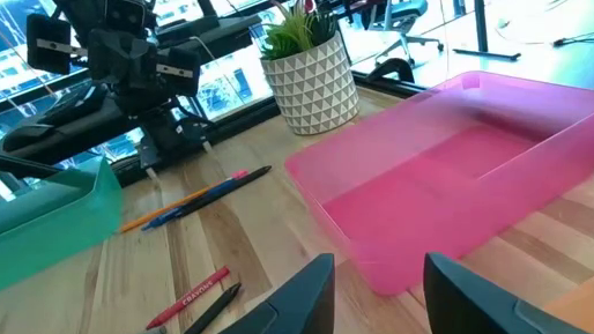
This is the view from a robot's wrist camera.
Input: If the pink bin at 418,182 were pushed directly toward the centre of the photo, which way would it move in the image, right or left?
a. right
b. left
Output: b.
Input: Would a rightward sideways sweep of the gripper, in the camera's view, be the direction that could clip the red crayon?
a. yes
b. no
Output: b.
